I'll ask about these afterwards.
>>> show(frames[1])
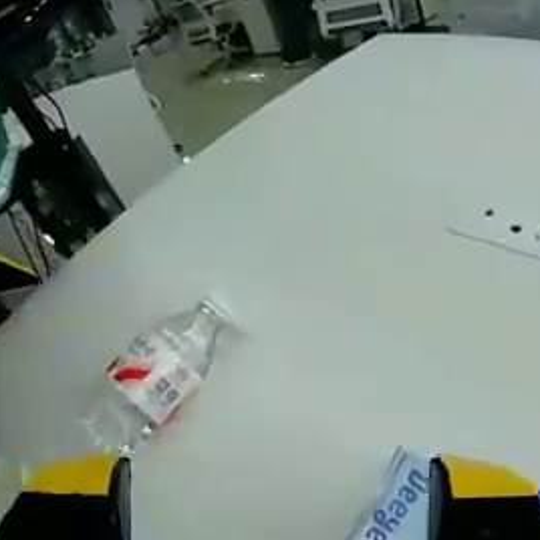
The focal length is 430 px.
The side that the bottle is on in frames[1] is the left.
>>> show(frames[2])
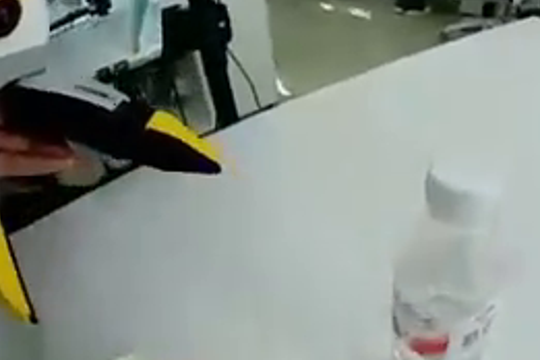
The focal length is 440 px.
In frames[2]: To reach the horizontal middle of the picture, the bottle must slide left.
